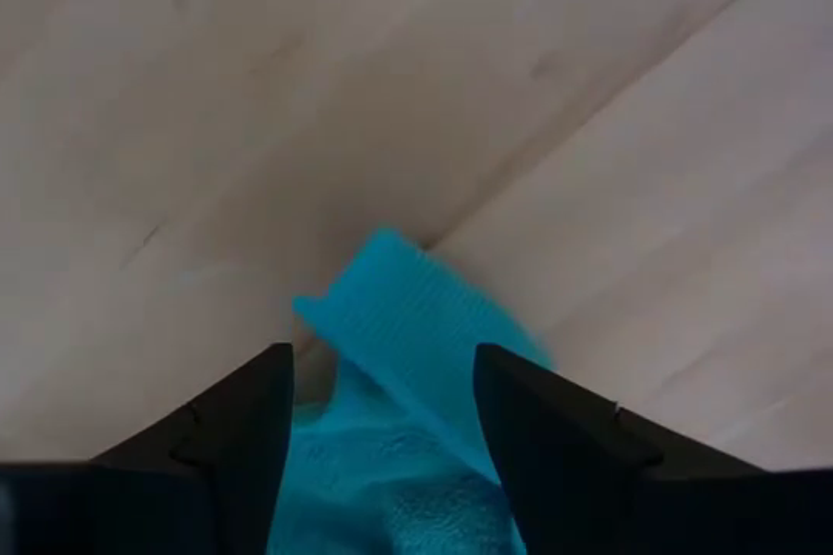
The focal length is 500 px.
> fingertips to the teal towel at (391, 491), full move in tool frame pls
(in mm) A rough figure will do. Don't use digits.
Right four millimetres, down fifty-five millimetres, forward twenty-three millimetres
